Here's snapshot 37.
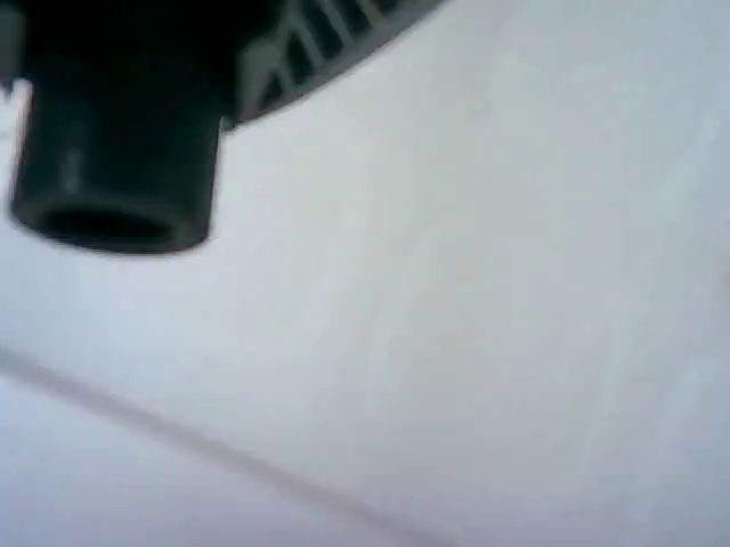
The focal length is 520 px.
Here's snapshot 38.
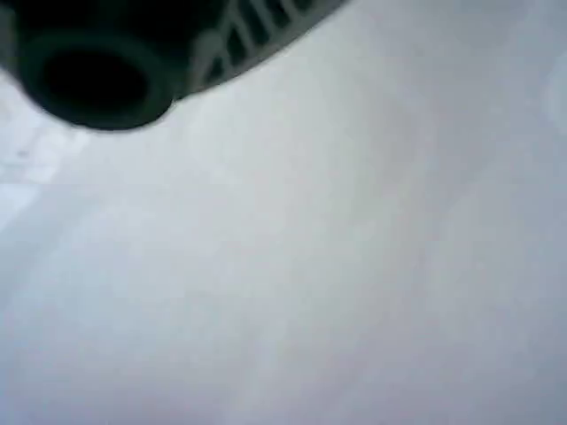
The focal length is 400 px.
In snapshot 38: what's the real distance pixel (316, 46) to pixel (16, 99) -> approx. 15.8 centimetres
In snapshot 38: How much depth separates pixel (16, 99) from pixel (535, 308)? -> approx. 3.9 centimetres
